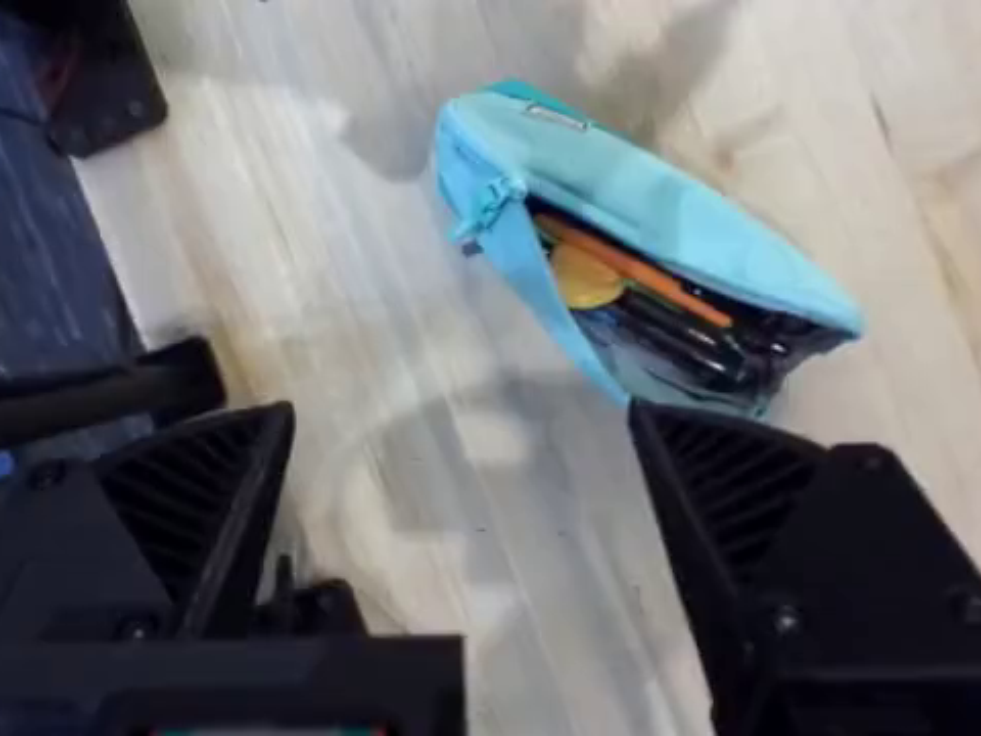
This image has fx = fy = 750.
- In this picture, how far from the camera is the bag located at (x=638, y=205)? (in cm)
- 35.2 centimeters
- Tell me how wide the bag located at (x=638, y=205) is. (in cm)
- 10.4 centimeters
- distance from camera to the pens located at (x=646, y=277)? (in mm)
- 381 millimeters
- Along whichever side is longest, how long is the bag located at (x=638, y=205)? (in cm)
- 22.1 centimeters
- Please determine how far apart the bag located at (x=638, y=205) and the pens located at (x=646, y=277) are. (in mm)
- 43 millimeters
